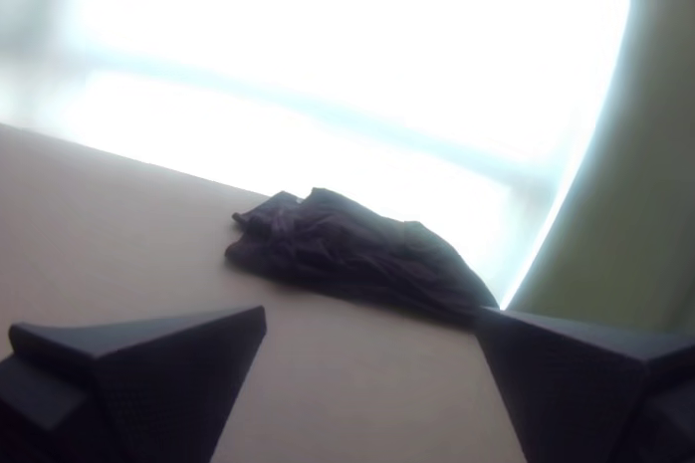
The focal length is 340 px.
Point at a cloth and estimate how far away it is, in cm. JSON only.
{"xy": [356, 250], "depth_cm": 40.4}
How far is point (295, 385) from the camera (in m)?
0.23
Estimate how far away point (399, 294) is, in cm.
37.2
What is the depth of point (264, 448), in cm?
17.1
